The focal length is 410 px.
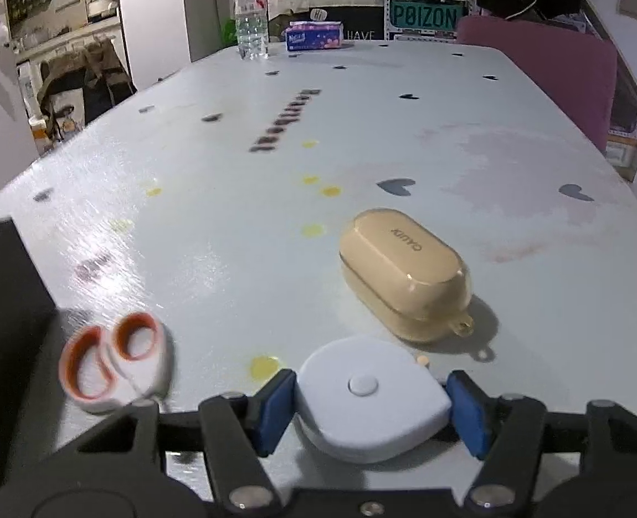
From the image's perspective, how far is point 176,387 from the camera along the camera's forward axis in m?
0.180

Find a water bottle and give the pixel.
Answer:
[250,18]

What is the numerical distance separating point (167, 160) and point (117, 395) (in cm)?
28.5

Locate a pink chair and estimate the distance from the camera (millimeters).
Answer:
(549, 69), 1385 millimeters

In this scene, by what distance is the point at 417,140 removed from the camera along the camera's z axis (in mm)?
383

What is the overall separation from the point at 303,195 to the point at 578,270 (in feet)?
0.657

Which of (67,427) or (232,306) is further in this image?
(232,306)

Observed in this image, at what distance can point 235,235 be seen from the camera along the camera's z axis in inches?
10.83

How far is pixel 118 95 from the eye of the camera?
57.94 inches

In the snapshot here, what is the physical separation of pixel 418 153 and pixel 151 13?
7.017 feet

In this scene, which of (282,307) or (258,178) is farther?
(258,178)

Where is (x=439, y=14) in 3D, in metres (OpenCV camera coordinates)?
(0.513, -1.133, 1.595)

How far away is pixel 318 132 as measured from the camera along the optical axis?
0.412 m

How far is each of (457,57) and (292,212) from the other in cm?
64.8

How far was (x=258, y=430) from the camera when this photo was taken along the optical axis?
0.310 feet

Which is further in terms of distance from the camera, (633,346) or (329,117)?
(329,117)

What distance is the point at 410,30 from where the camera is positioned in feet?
5.471

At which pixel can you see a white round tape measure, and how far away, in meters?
(372,407), 0.126 meters

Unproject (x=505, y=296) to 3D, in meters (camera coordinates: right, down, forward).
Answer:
(0.101, 0.020, 0.207)

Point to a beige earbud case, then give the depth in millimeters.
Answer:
[405,272], 174 millimeters

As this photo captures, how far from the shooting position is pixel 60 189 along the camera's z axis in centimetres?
38.3
